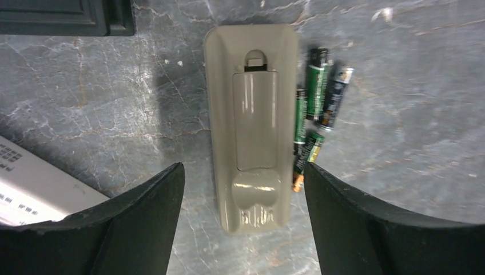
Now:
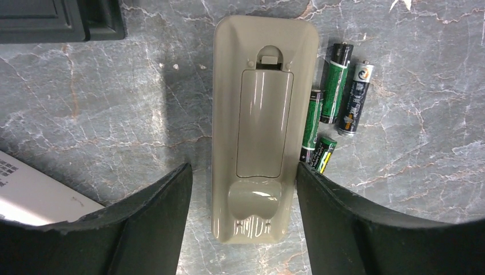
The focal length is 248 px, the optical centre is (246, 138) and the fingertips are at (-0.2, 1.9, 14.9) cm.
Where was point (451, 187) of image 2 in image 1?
[423, 181]
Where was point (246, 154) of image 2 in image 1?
[244, 149]
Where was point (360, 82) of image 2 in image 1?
[339, 82]
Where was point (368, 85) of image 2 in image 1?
[347, 85]
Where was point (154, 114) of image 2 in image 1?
[157, 107]
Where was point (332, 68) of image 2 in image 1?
[311, 70]
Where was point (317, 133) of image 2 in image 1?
[304, 128]
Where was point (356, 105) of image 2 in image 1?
[334, 102]
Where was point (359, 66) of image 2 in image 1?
[339, 68]
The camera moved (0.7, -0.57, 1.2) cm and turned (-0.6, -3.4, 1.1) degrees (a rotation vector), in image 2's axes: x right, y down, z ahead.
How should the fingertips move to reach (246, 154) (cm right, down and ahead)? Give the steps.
Match in image 1: (244, 149)
Lens distortion: small
Without the rotation = (244, 149) rotated by (0.6, 3.4, -1.1) degrees = (259, 146)
Disparity in x = 259 - 246 = 13 px
Pixels from centre = 259 - 246 = 13 px
Depth = (focal length * move right - pixels from centre * move ahead) / disparity = (248 * 0.7 - 13 * 1.2) / 13 = (173.6 - 15.6) / 13 = 158 / 13 = 12.2 cm
Right of the camera = (x - centre x) * depth / focal length = (246 - 246) * 12.2 / 248 = 0.0 cm
Down from the camera = (y - centre y) * depth / focal length = (154 - 138) * 12.2 / 248 = 0.8 cm
Offset = (right, down, depth) - fingertips = (0.0, 0.8, 12.2) - (-0.2, 1.9, 14.9) = (0.2, -1.1, -2.7) cm
Between the fingers? no
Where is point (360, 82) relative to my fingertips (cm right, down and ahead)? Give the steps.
Match in image 1: (339, 82)
Lens distortion: small
Without the rotation = (339, 82) rotated by (0.6, 3.4, -1.1) degrees = (355, 76)
Disparity in y = 76 - 82 = -6 px, too small to triangulate
Depth ≈ 13.2 cm
Right of the camera = (x - centre x) * depth / focal length = (360 - 246) * 13.2 / 248 = 6.1 cm
Down from the camera = (y - centre y) * depth / focal length = (82 - 138) * 13.2 / 248 = -3.0 cm
Offset = (right, down, depth) - fingertips = (6.1, -3.0, 13.2) - (-0.2, 1.9, 14.9) = (6.3, -4.9, -1.7) cm
Between the fingers? no
